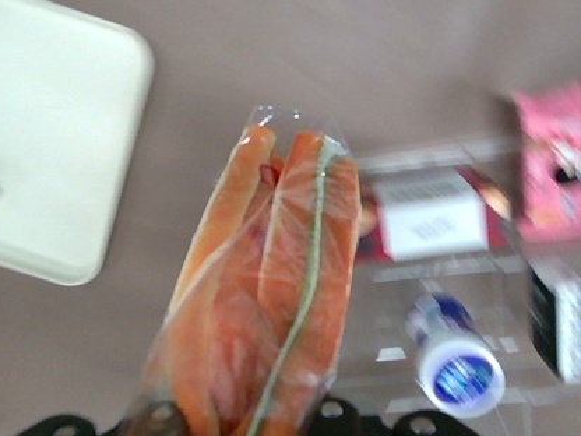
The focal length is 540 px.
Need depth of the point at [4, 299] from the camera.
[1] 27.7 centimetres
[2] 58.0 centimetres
2
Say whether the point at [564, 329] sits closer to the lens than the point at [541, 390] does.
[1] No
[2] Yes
2
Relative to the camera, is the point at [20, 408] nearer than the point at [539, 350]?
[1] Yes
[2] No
2
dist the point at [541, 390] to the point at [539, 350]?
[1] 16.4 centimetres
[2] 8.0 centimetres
1
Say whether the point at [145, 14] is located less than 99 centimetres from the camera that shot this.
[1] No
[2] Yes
2
